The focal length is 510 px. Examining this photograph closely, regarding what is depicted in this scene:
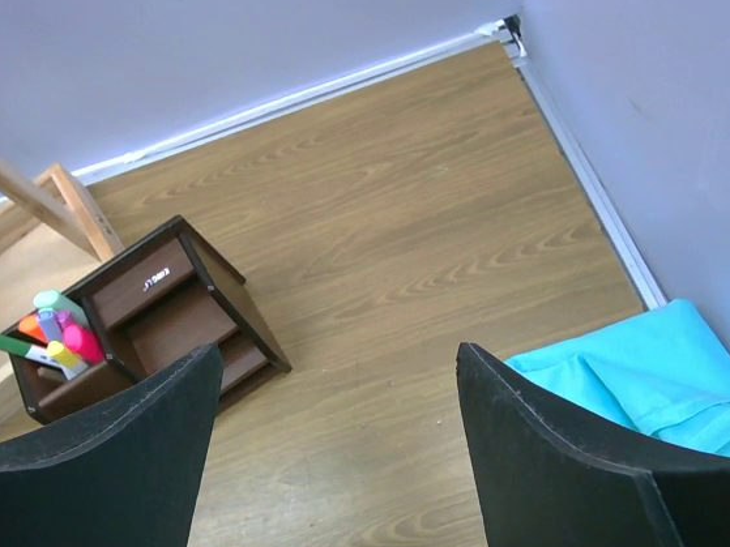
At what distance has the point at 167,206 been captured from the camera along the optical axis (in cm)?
65.1

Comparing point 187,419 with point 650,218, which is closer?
point 187,419

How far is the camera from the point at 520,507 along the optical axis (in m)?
0.09

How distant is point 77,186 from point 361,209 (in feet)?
1.23

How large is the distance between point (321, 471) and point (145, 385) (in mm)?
394

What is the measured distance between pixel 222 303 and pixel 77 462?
368 millimetres

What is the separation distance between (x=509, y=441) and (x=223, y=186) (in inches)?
23.76

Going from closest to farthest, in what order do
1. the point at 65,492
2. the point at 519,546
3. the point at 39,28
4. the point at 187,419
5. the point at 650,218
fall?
the point at 65,492
the point at 519,546
the point at 187,419
the point at 650,218
the point at 39,28

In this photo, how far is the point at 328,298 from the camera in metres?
0.55

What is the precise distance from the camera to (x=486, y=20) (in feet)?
2.21

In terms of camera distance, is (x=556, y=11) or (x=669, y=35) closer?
(x=669, y=35)

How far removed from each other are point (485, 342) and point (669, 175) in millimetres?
223

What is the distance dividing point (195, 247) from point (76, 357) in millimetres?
132

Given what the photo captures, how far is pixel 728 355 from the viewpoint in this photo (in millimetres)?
427

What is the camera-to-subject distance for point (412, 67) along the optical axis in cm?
66.9

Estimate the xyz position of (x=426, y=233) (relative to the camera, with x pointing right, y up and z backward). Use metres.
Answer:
(0.066, 0.043, -0.555)

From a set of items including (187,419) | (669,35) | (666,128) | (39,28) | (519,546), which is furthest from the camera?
(39,28)

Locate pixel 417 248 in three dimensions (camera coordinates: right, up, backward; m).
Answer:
(0.055, 0.026, -0.549)

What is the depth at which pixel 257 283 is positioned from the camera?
57.3 cm

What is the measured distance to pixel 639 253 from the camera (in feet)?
1.69

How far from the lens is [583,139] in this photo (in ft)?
1.91

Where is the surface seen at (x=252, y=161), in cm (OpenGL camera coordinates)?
(-14.3, 14.3, -65.4)

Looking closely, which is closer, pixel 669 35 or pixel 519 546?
pixel 519 546
